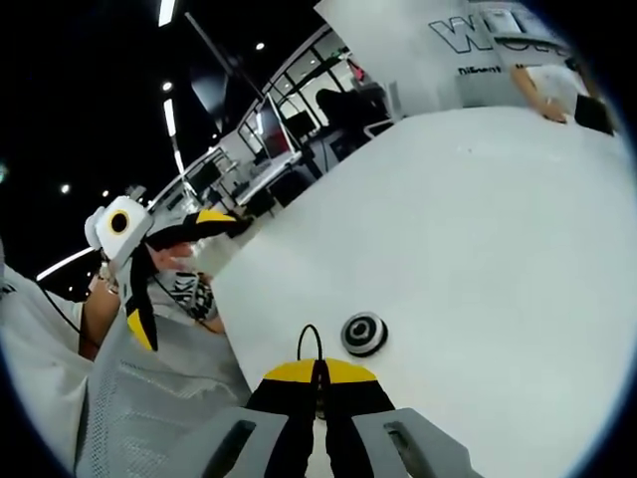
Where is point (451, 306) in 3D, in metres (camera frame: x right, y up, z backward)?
(0.123, -0.050, -0.168)

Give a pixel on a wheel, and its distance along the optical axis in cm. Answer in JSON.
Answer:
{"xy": [363, 334], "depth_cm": 17.8}

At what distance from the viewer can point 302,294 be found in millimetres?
298

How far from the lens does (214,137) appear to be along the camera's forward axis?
4.208 metres

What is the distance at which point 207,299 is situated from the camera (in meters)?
0.675

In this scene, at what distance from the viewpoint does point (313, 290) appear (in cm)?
29.1

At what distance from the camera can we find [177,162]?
3.736 m

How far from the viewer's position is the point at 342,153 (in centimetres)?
193.6

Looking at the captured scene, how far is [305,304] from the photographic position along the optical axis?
279 mm

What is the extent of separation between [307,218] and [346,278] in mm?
253

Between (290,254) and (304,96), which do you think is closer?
(290,254)

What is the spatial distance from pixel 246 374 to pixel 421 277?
0.246 metres

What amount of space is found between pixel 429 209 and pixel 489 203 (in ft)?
0.317

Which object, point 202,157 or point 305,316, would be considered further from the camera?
point 202,157

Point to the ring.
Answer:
(310, 328)

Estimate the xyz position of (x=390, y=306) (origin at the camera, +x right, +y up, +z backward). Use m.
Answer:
(0.073, -0.055, -0.207)

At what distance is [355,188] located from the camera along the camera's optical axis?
18.80 inches

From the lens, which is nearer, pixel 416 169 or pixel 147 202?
pixel 416 169

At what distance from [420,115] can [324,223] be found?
93.0cm
